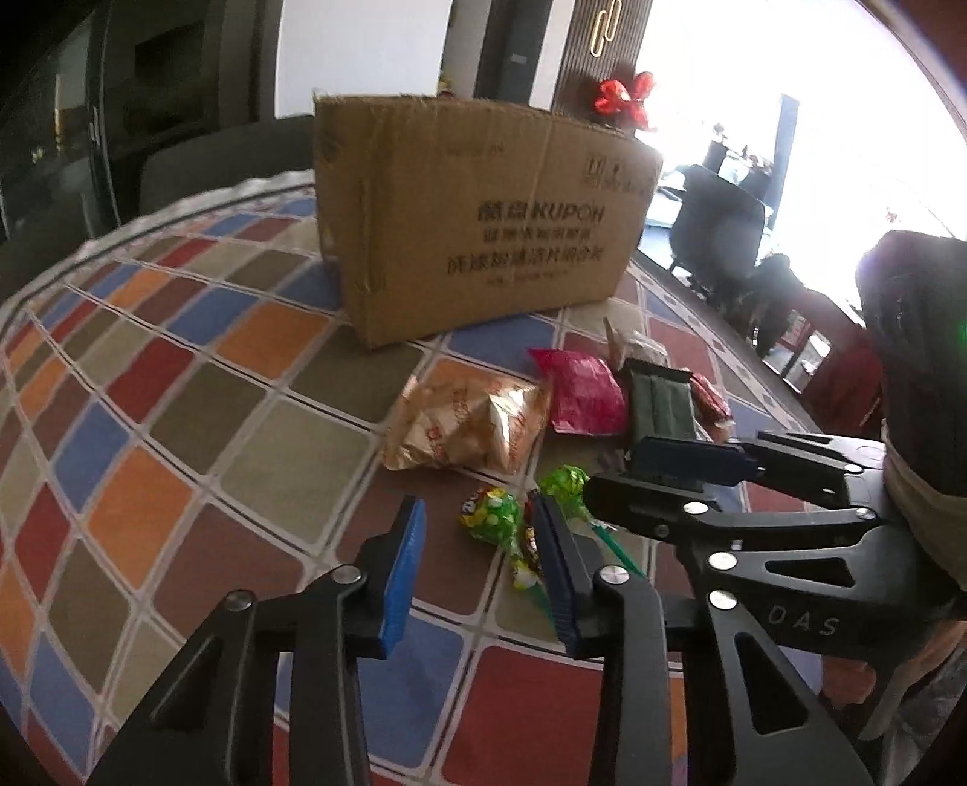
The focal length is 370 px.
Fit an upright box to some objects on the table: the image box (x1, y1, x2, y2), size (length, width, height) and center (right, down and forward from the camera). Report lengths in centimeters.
- green wrapped lollipop: [461, 487, 537, 589]; [4.4, 2.1, 2.5]; [1.1, 6.2, 15.3] cm
- gold snack package: [384, 375, 550, 475]; [7.6, 5.6, 4.3]; [-0.7, 1.6, 17.9] cm

